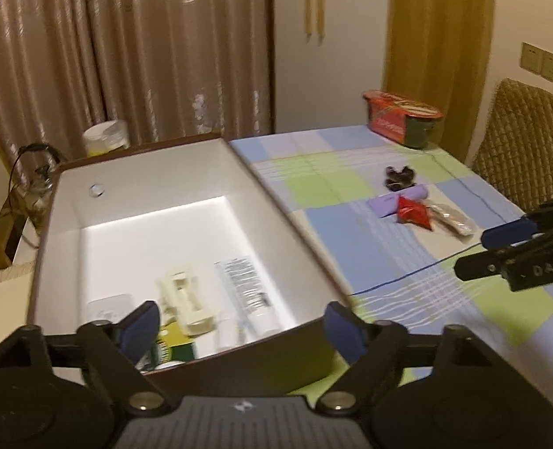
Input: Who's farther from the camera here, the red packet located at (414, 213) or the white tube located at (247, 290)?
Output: red packet
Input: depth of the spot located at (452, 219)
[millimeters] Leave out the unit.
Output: 472
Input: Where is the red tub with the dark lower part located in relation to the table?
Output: On the table, towards the back
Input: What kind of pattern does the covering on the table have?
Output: Pastel stripes or checks
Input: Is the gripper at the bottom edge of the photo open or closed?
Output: The gripper is open.
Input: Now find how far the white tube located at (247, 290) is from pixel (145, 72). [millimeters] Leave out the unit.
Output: 1304
